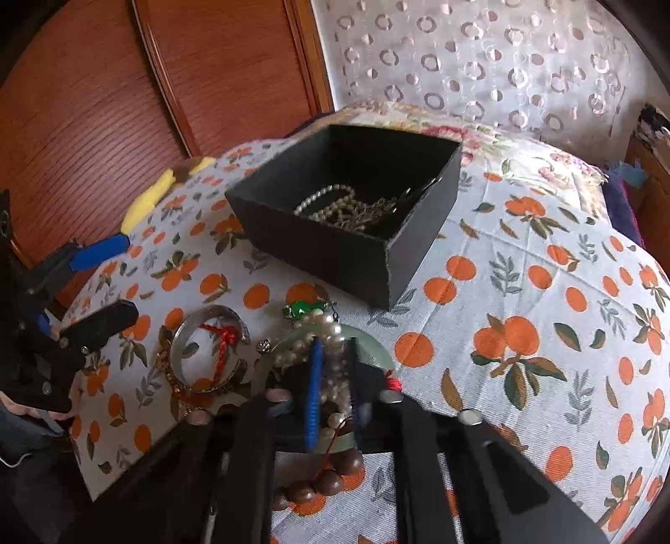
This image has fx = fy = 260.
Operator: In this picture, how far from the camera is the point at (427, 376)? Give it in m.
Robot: 0.121 m
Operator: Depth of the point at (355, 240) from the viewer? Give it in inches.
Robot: 4.4 in
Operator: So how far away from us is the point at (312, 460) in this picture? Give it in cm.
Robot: 10.5 cm
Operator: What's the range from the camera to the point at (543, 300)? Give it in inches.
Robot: 5.0 in
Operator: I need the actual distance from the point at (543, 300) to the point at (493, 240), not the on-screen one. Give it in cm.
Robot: 6.0 cm
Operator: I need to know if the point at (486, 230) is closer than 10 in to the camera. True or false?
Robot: true
